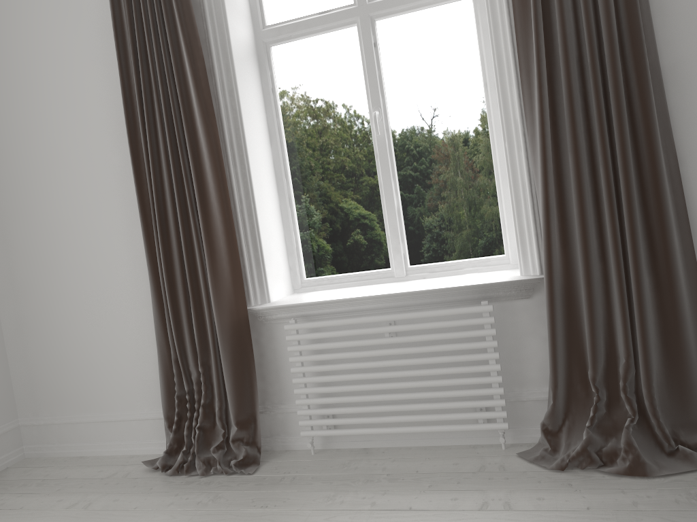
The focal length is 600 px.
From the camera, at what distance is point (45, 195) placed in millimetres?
3026

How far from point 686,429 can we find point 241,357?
5.77ft

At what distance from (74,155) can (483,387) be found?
2.21 metres

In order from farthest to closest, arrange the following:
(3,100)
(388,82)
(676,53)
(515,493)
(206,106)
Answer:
(3,100), (388,82), (206,106), (676,53), (515,493)

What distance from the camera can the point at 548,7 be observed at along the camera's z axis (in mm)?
2210

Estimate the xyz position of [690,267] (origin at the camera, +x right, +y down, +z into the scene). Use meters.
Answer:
(1.24, 0.02, 2.18)

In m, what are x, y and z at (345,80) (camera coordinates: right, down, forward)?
(-0.01, -0.87, 2.90)

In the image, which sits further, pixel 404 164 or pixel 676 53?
pixel 404 164

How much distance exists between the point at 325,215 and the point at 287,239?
0.23 meters

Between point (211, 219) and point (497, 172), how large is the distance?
51.0 inches

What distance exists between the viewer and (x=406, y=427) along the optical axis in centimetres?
250

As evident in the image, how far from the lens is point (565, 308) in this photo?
2291 millimetres

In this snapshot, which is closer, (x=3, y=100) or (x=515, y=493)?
(x=515, y=493)

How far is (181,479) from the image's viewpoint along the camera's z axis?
260 centimetres

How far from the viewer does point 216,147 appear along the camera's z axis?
2612mm

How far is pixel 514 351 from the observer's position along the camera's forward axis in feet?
8.05

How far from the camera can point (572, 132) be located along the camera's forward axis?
2.16 meters

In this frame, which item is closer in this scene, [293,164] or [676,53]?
[676,53]

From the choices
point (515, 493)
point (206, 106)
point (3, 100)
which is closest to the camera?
point (515, 493)

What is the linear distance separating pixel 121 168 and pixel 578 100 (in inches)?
80.5

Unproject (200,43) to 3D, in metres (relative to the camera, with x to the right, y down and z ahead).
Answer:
(-0.64, -0.94, 2.60)

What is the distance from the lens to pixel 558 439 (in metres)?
2.29

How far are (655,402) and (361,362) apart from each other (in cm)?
111
